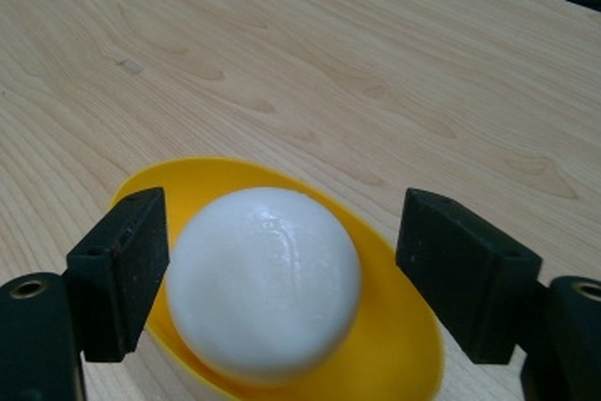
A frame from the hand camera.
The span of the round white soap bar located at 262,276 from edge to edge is 6.2 cm.
